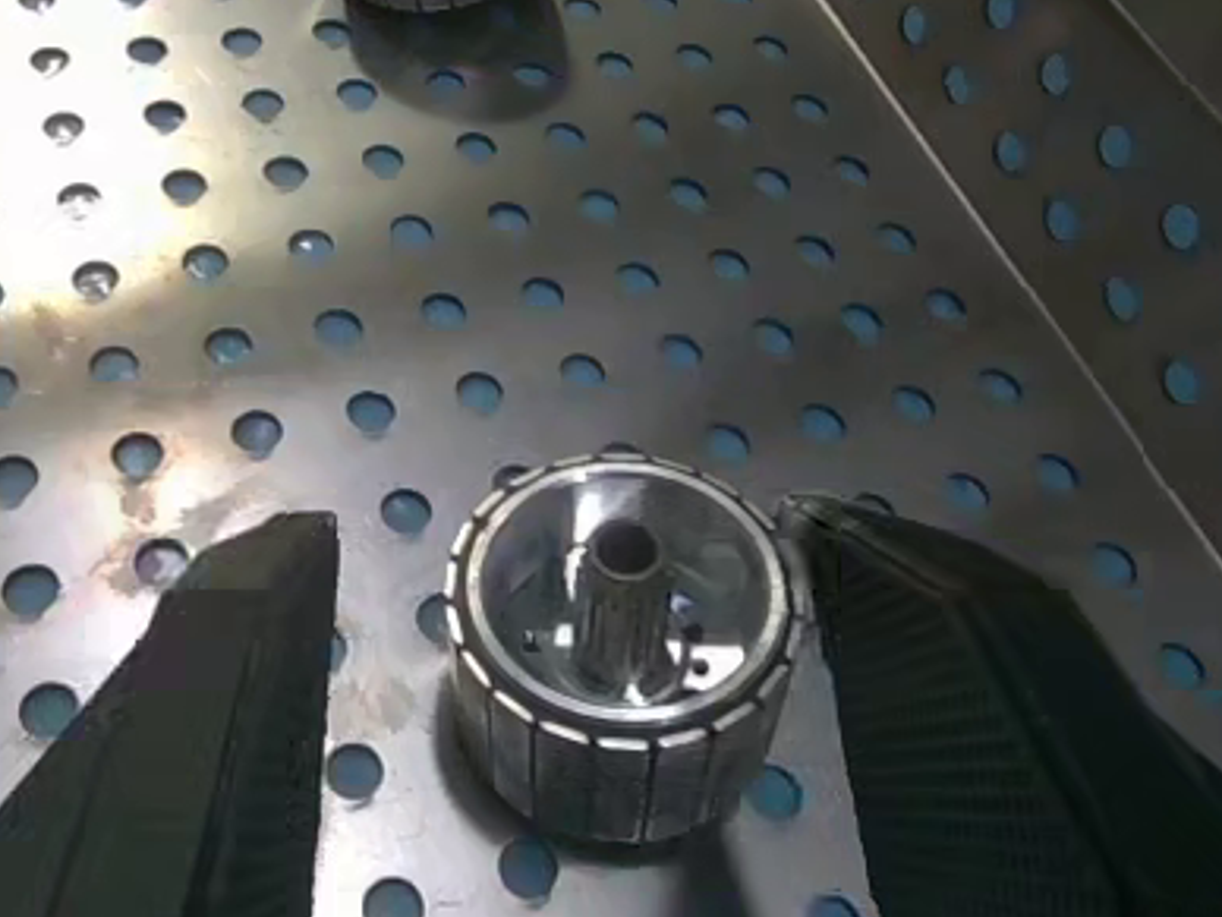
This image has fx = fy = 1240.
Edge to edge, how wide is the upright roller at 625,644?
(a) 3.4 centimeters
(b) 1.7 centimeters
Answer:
(a)
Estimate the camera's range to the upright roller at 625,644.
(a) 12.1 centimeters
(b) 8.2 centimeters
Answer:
(a)
